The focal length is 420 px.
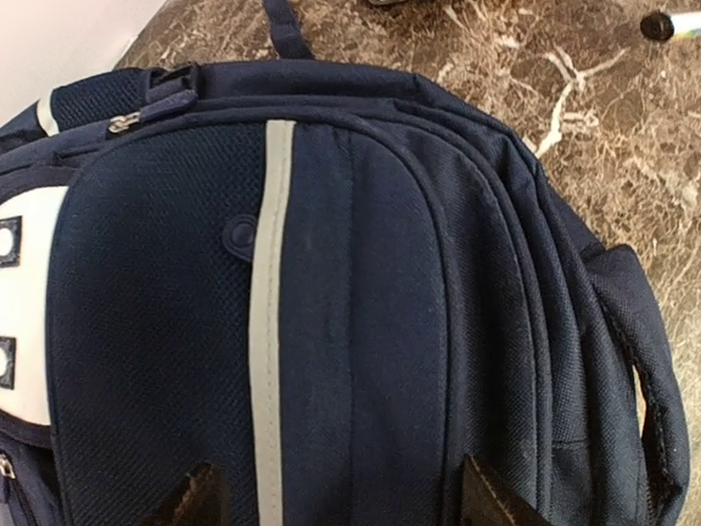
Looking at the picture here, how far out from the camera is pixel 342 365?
0.120m

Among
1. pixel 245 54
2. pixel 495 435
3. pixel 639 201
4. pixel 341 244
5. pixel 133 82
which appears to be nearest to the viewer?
pixel 495 435

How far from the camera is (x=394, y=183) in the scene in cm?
12.8

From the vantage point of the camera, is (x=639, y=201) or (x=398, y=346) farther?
(x=639, y=201)

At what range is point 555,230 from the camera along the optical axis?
128 mm

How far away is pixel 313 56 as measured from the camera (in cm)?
25.6

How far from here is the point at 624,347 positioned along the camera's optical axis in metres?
0.125

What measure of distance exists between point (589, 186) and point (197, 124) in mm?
189

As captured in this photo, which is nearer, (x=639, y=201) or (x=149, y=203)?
(x=149, y=203)

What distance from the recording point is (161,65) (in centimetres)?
30.7

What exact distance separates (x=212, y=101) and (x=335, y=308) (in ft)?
0.373

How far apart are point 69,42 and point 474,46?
0.363 meters

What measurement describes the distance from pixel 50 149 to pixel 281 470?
7.97 inches

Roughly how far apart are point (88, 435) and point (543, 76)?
0.282m

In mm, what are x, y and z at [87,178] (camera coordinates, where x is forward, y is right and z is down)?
(154, -114, -37)

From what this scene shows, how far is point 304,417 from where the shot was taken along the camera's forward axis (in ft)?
0.375

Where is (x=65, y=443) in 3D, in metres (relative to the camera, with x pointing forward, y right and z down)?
(0.123, -0.108, 0.070)

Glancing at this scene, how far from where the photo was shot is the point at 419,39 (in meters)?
0.237

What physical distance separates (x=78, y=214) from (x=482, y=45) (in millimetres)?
237

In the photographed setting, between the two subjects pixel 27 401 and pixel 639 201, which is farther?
pixel 639 201

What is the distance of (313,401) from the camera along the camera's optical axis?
0.379ft

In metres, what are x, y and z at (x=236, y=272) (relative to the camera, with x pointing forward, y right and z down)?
(0.131, -0.036, 0.003)

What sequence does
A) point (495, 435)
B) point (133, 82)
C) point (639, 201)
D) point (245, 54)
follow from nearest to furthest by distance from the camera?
point (495, 435) < point (639, 201) < point (133, 82) < point (245, 54)
